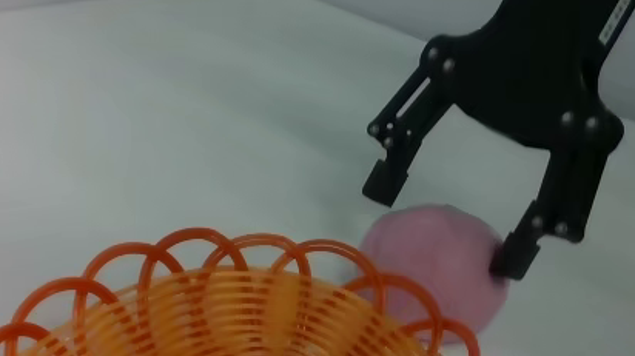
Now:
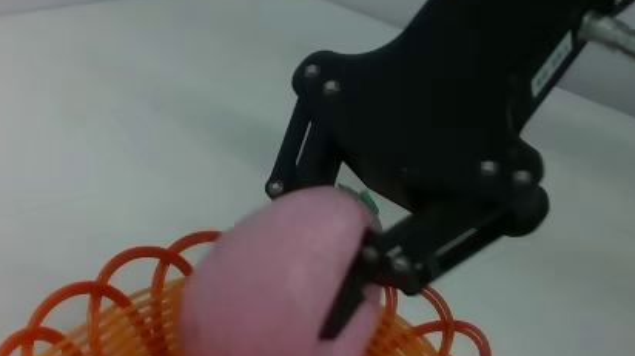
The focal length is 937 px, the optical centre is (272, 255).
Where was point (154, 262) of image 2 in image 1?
[141, 259]
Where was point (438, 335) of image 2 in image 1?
[427, 333]
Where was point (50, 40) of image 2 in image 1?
[40, 38]
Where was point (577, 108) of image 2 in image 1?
hidden
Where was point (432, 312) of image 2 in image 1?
[422, 310]
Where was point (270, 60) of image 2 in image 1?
[262, 59]
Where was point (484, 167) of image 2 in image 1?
moved
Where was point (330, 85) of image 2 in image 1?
moved
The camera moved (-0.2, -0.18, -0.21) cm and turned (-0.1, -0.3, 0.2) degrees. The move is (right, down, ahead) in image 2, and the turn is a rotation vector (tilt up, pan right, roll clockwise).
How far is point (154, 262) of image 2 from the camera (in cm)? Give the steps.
In image 1: (141, 259)
Lens distortion: small
Corrected for the turn = (141, 259) rotated by (0.1, 0.3, -0.2) degrees = (146, 258)
Disparity in x = 146 - 154 = -8 px, too small to triangulate
Estimated depth ~ 37.0 cm
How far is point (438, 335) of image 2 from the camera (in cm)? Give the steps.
In image 1: (427, 333)
Lens distortion: small
Corrected for the turn = (427, 333) rotated by (0.1, 0.3, -0.2) degrees = (432, 331)
Disparity in x = 432 - 438 = -6 px, too small to triangulate
Estimated depth ~ 36.6 cm
